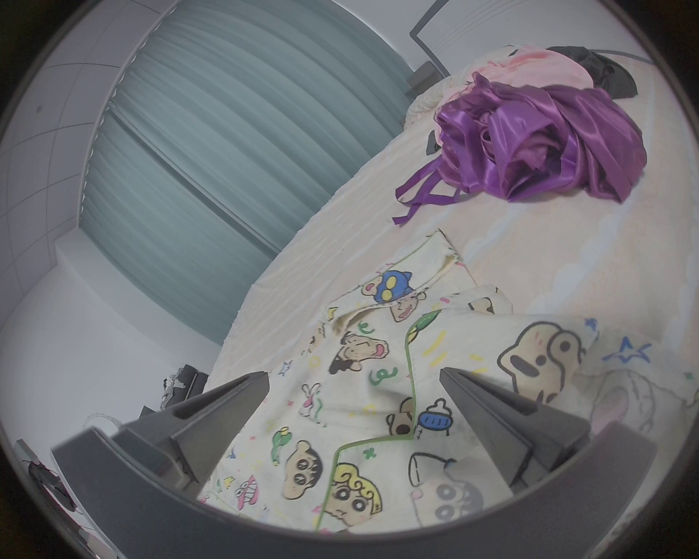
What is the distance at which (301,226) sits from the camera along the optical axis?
1.40m

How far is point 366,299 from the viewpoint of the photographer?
0.18 metres

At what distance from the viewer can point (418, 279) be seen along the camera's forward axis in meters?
0.17

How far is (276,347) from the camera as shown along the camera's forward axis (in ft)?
1.04

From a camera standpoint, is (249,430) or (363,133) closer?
(249,430)

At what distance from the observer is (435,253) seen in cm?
16.5

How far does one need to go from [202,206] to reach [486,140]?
1.74 m

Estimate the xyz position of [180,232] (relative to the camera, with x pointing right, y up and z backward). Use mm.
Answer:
(-1463, 417, -1275)

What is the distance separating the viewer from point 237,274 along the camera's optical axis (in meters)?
1.55

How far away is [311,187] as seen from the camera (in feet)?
4.12

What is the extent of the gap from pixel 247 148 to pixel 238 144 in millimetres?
77

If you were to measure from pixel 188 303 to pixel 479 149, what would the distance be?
8.082 ft

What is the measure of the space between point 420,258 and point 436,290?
1.61 inches

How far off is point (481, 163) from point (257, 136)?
143.8 cm

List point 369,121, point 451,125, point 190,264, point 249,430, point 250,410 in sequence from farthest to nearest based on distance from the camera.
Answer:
point 190,264 > point 369,121 > point 249,430 > point 451,125 > point 250,410

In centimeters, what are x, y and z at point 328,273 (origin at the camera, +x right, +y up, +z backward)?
(-3.8, 1.3, -35.2)

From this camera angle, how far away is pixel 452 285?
0.453 feet

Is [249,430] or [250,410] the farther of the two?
[249,430]

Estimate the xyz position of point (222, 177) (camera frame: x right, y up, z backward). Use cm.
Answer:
(-92.9, 75.6, -112.3)

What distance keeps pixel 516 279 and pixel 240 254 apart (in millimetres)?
1721

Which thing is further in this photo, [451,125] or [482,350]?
[451,125]

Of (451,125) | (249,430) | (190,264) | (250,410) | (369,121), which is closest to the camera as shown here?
(250,410)

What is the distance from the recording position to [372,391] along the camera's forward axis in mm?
132
